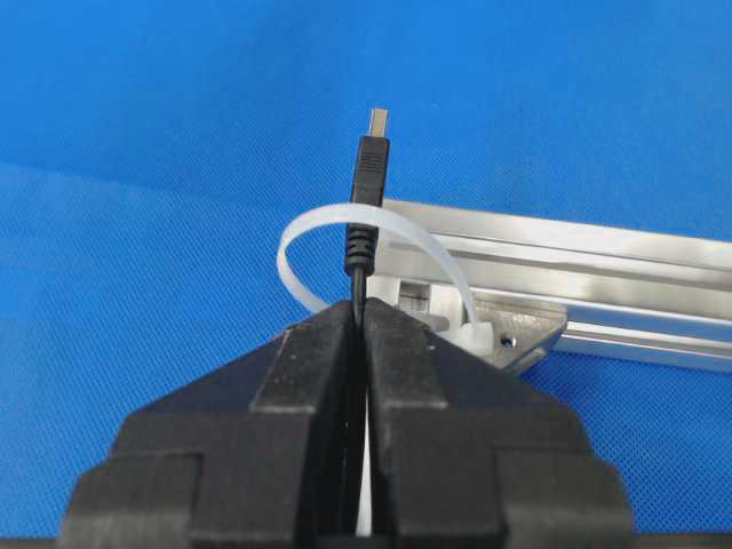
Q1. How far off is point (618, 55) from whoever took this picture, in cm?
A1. ~29.4 cm

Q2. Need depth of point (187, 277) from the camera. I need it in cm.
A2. ~23.2 cm

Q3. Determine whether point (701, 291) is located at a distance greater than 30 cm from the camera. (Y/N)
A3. N

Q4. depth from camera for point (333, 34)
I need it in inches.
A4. ~11.5 in

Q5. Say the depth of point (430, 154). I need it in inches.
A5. ~10.3 in

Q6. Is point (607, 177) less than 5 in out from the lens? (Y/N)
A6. N

